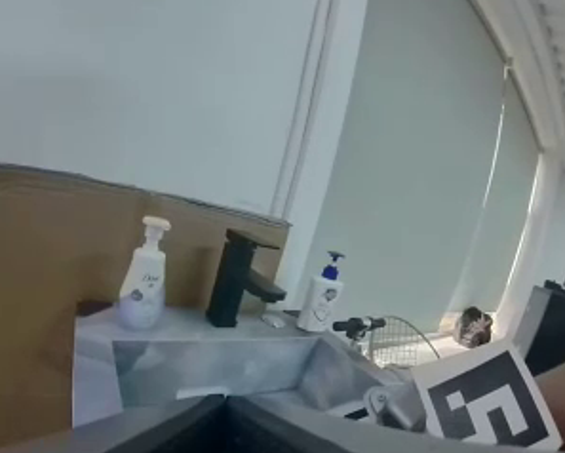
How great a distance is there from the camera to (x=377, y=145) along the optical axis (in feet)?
3.750

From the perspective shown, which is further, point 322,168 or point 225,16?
point 322,168

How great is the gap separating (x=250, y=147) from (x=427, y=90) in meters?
1.120

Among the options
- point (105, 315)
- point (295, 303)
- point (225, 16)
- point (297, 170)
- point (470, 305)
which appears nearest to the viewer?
point (105, 315)

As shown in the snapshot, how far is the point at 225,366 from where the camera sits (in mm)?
448

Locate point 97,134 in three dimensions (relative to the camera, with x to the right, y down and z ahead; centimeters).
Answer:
(-29.8, -16.2, 40.7)

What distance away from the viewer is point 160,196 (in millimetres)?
468

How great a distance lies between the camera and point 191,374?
0.411 meters

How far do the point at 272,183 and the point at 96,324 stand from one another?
1.482ft

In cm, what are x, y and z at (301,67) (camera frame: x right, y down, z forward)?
(5.2, -36.0, 62.6)

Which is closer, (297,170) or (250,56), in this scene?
(250,56)

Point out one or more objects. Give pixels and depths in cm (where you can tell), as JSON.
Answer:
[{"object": "bare cardboard sheet", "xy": [46, 294], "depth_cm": 37.2}, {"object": "tall window", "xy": [436, 151]}]

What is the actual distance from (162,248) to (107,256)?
0.099 metres

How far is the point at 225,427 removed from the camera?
0.295ft

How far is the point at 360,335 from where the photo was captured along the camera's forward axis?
0.842m

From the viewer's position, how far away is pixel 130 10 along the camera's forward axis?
394mm

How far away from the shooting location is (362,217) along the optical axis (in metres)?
1.186

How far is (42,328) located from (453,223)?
200.8cm
